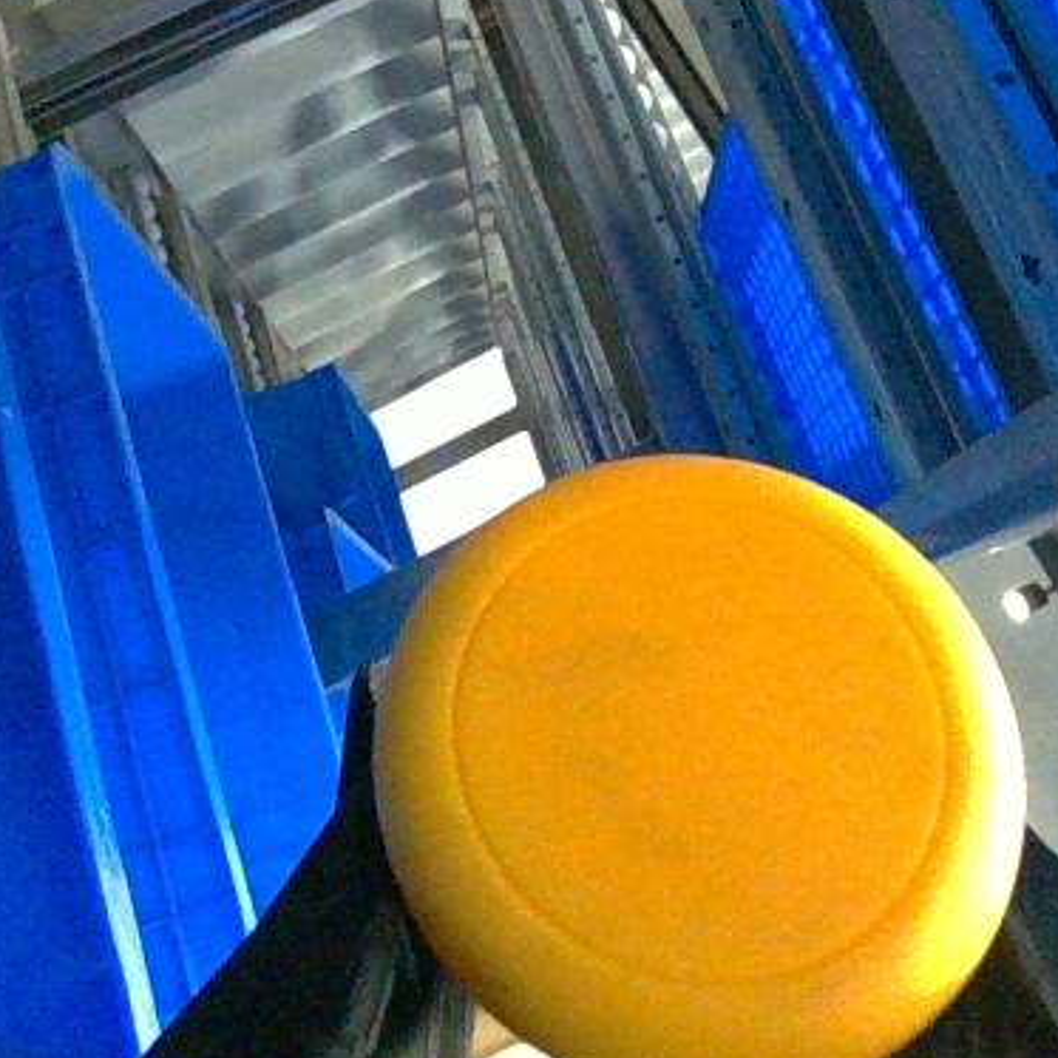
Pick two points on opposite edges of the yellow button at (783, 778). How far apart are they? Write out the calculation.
Physical size ≈ 3.8 cm
Opposite edges: (375, 778), (1025, 778)
Apparent size = 1025 - 375 = 650 px
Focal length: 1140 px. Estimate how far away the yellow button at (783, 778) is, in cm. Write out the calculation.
Distance from the camera = focal length × physical size / apparent size = 1140 × 3.8 / 650 = 6.7 cm
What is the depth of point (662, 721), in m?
0.065
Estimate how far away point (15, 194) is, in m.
0.559
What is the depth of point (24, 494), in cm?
36.4
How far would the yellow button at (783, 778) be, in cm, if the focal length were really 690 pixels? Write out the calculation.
Distance from the camera = focal length × physical size / apparent size = 690 × 3.8 / 650 = 4.0 cm
